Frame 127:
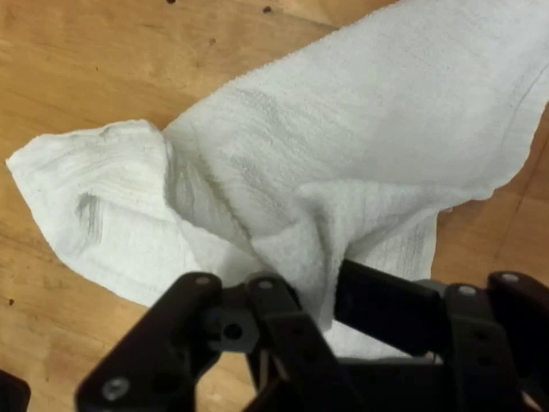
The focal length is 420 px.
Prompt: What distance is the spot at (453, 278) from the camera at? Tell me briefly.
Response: 31.5 centimeters or so.

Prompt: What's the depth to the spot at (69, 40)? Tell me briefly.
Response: Estimated at 33.9 centimeters.

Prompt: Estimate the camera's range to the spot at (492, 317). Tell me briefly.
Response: Estimated at 10.8 centimeters.

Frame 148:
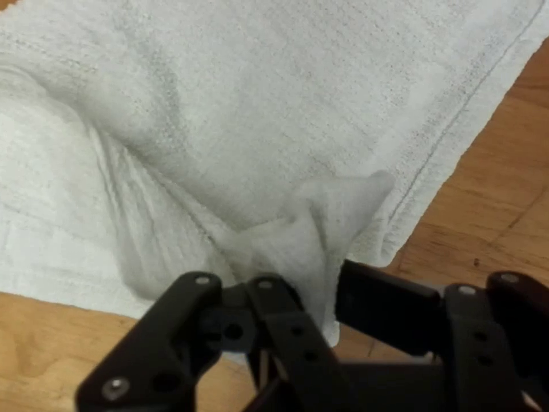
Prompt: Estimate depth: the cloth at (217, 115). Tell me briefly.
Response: Somewhere near 22.1 centimeters.

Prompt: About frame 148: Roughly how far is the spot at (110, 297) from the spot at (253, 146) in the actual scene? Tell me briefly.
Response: Around 11.3 centimeters, point to point.

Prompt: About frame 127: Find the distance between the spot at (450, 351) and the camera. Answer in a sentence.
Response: The spot at (450, 351) sits about 9.3 centimeters away.

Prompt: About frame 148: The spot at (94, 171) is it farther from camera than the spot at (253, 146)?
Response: no

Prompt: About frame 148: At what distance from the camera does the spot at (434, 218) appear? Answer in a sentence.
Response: I'd say 23.9 centimeters.

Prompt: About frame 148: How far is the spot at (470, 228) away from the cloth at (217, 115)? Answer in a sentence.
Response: I'd say 15.2 centimeters.

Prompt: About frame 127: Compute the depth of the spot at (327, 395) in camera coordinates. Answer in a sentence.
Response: I'd say 7.6 centimeters.

